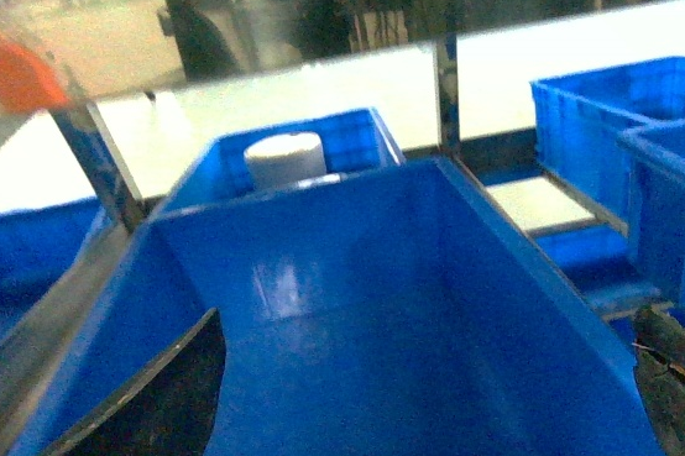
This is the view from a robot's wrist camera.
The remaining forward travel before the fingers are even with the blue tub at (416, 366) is 0.306 meters.
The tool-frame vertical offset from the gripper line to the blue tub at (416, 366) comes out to 0.325 meters down.
